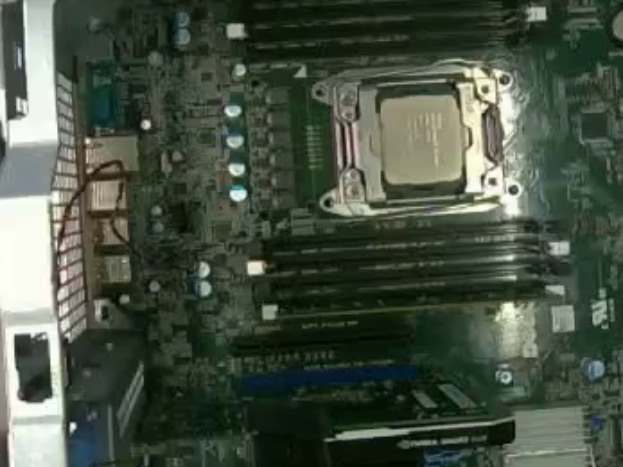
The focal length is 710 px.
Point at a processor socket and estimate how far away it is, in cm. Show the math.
Location: (417, 130)
Edge pixels: (335, 142), (502, 134)
Size in pixels = √((502 - 335)² + (142 - 134)²) = 167 px
Real size ≈ 8.4 cm
Depth = focal length × real size / size in pixels = 710 × 8.4 / 167 = 35.7 cm
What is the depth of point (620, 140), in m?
0.361
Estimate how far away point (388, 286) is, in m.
0.355
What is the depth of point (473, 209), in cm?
35.6
